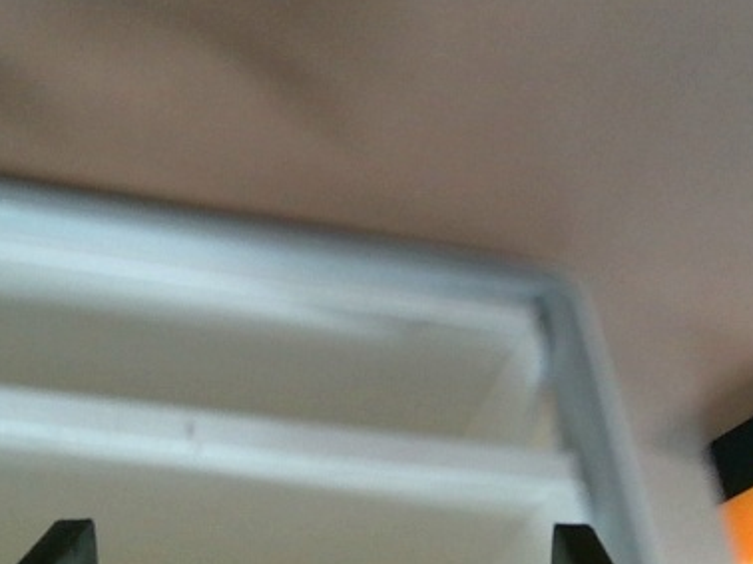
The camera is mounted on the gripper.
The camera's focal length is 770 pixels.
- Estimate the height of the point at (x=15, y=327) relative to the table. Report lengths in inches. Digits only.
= 1
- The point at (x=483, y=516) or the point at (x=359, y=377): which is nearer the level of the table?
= point at (x=359, y=377)
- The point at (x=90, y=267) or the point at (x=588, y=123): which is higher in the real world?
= point at (x=90, y=267)
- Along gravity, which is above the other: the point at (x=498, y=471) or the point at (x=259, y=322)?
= point at (x=498, y=471)
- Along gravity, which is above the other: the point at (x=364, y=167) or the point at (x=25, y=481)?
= point at (x=25, y=481)
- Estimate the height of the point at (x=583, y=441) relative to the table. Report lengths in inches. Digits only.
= 3
